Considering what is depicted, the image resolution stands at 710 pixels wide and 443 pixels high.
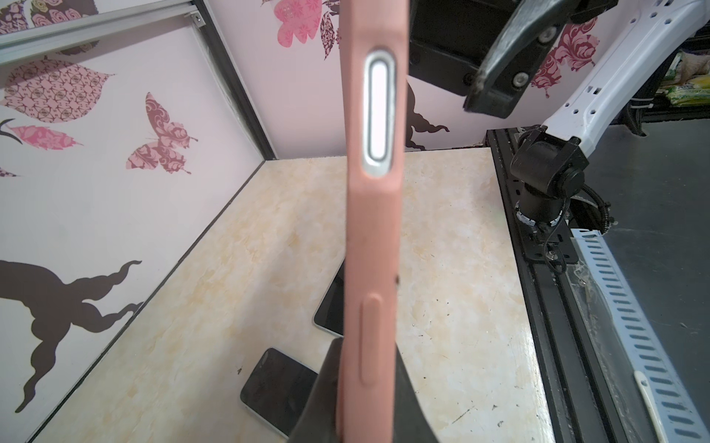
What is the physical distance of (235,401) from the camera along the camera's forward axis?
0.353m

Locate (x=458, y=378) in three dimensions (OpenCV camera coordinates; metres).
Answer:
(0.127, 0.200, 0.316)

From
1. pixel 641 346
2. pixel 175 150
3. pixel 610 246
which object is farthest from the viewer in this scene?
pixel 175 150

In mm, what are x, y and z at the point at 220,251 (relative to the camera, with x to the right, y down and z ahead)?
(-328, 91, 585)

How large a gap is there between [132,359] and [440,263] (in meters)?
0.563

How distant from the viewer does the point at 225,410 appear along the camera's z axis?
0.348 metres

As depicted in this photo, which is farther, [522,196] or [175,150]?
[175,150]

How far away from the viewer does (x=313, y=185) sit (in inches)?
27.41

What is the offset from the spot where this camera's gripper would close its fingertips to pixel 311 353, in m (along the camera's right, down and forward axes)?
(-0.071, 0.152, 0.282)

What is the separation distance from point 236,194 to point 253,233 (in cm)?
23.5

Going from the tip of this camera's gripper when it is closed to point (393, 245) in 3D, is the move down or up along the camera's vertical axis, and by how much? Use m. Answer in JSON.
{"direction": "up", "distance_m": 0.045}

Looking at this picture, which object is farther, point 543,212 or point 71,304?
point 71,304

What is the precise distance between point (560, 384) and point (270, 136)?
3.049ft

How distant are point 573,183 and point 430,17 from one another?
331mm

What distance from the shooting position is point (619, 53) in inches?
12.48

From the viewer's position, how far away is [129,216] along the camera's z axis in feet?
1.776

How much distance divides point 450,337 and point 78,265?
66.8cm

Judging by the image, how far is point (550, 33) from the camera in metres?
0.125

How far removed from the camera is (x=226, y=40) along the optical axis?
0.711m

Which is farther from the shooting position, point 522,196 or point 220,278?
point 220,278

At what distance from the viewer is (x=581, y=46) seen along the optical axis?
538 mm

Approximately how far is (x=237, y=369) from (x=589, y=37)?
90.1cm

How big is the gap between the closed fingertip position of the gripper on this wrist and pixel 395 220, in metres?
0.069

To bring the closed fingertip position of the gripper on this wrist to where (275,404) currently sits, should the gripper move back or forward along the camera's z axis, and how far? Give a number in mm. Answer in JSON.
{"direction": "forward", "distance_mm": 236}

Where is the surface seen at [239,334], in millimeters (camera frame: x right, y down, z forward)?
(-206, 199, 426)

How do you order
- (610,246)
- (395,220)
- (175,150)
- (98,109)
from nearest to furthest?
(395,220) → (610,246) → (98,109) → (175,150)

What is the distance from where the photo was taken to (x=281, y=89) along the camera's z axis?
0.764 meters
